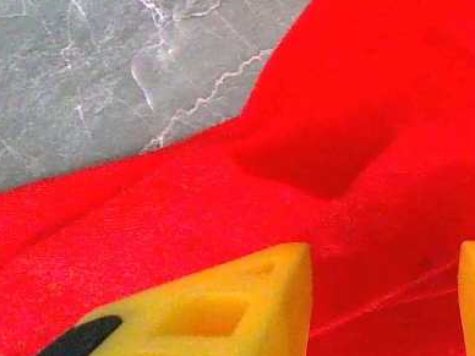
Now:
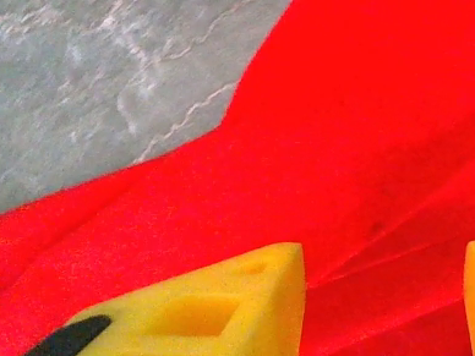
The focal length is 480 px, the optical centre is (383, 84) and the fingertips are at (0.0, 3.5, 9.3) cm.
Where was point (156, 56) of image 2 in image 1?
[177, 14]
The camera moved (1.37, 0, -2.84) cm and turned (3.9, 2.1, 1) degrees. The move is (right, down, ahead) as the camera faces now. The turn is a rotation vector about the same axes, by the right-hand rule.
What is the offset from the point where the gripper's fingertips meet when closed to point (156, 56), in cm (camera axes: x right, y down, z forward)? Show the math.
In image 1: (177, 14)
Lens distortion: small
With the camera's turn undone = (177, 14) rotated by (-3.9, -2.1, -1) degrees = (157, 50)
Disparity in y = 50 - 56 = -6 px, too small to triangulate
Depth ≈ 14.5 cm
Right of the camera = (x - centre x) * depth / focal length = (156 - 383) * 14.5 / 480 = -6.9 cm
Down from the camera = (y - centre y) * depth / focal length = (56 - 84) * 14.5 / 480 = -0.8 cm
Offset = (right, down, depth) - fingertips = (-6.9, -0.8, 14.5) - (0.0, 3.5, 9.3) = (-6.9, -4.3, 5.2) cm
Would closing now pinch that exact spot? no
